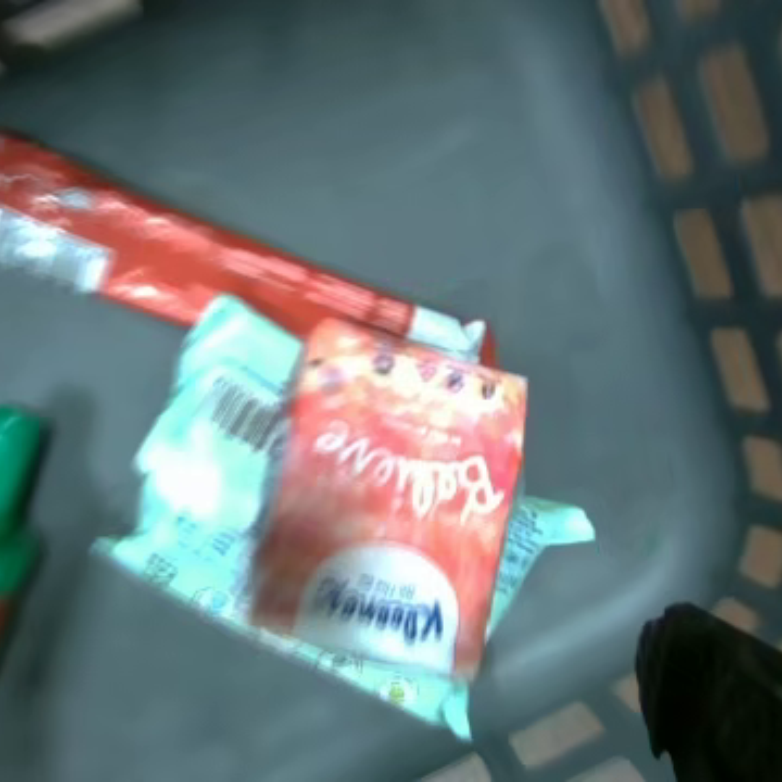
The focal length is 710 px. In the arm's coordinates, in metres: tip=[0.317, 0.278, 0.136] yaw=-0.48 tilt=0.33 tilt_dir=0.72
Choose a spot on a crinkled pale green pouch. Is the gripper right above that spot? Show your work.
Crinkled pale green pouch: pixel (213, 442)
Where the gripper would land: (280, 507)
Error right in the image ≈ -0.015 m
Error up in the image ≈ 0.008 m
Image right, in the arm's axes = (cos(yaw), sin(yaw)) = (cos(-0.48), sin(-0.48)) = (0.887, -0.462)
Image up, in the arm's axes = (-sin(yaw), cos(yaw)) = (0.462, 0.887)
Move = error right · image right + error up · image up = -0.015 · (0.887, -0.462) + 0.008 · (0.462, 0.887) = (-0.010, 0.014) m
Goal = tip + move = (0.317, 0.278) + (-0.010, 0.014) = (0.307, 0.292) m
Length of the move = √((-0.010)² + 0.014²) = 0.017 m
Lined up (within 0.02 m)? 0.017 < 0.02, so yes
